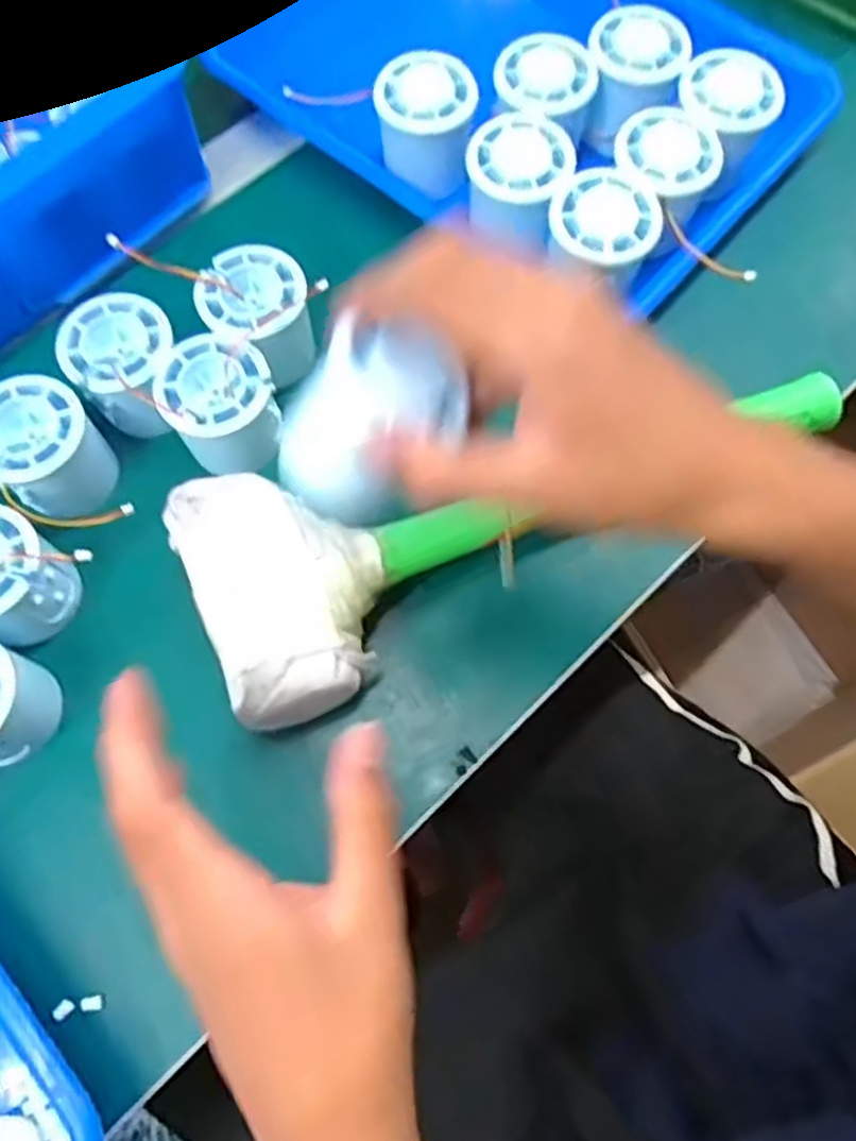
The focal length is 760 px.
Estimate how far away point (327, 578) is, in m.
0.333
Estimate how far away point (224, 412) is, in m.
0.368
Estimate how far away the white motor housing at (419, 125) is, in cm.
43.7
